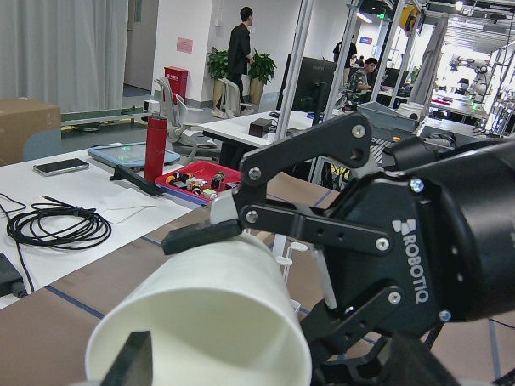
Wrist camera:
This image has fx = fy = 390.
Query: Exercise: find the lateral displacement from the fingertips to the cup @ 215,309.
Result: left 25 mm
